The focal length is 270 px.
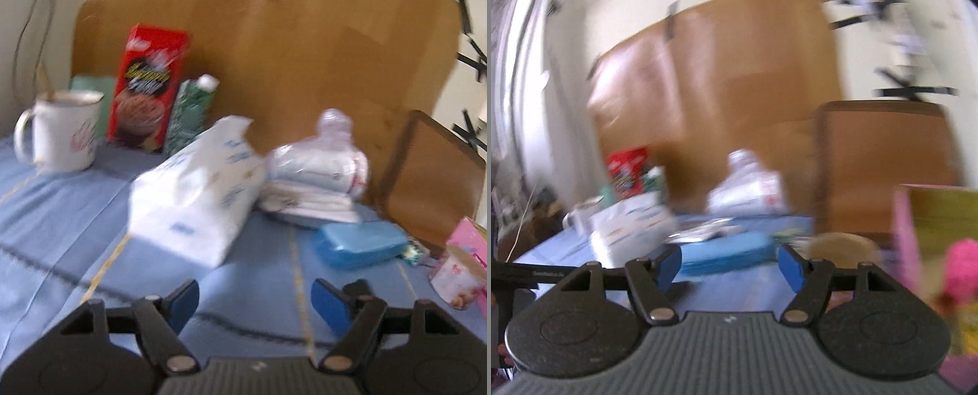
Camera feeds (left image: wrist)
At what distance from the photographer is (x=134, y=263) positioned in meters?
0.183

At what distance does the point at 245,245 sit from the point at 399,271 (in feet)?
0.663

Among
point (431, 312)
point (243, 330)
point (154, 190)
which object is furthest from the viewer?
point (154, 190)

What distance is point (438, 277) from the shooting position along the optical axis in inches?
10.57

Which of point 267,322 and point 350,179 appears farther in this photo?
point 350,179

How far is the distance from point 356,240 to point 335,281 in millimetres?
49

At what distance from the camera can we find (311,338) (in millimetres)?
167

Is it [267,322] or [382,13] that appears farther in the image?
[382,13]

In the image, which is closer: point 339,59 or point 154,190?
point 154,190

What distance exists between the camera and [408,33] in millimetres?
384

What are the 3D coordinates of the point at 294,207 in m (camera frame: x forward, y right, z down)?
(0.285, 0.055, 0.011)

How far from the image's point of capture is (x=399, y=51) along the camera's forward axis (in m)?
0.405

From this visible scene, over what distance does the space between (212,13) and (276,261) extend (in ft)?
1.426

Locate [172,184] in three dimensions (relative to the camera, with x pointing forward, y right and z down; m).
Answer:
(0.185, -0.051, -0.010)

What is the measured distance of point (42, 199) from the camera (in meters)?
0.206

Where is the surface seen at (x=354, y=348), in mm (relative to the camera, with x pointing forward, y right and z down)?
(60, 30, 41)

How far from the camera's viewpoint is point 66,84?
421mm

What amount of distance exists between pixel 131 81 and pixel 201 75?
0.159 m

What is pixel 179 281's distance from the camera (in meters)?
0.181

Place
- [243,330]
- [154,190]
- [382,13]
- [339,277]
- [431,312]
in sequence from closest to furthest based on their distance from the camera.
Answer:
[431,312] < [243,330] < [154,190] < [339,277] < [382,13]

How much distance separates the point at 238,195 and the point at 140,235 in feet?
0.295

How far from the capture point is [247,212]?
0.241 metres

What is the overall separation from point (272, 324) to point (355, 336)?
11.5cm
